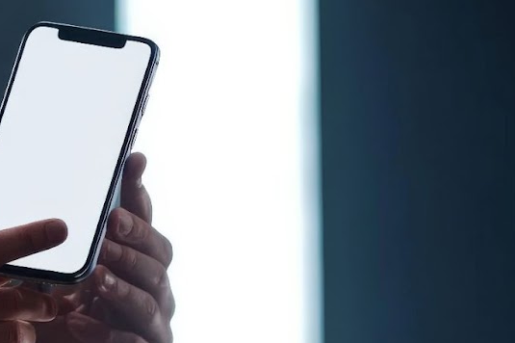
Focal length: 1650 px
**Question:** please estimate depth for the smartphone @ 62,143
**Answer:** Depth: 96.4 centimeters.

